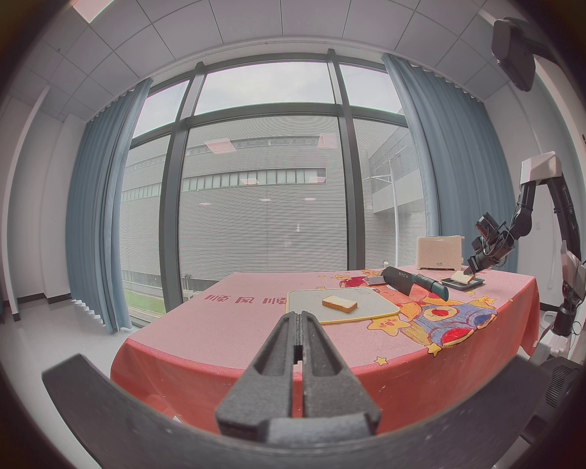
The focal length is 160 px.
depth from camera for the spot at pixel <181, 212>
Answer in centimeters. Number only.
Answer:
119.8
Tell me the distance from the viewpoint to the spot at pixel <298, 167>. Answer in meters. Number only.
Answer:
1.184
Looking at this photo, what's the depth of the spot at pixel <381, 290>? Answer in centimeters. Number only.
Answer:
43.4
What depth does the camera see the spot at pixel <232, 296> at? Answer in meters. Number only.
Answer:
0.425
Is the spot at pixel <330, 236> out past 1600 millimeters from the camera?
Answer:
No.
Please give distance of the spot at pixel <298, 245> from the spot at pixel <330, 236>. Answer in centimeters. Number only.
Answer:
25.0
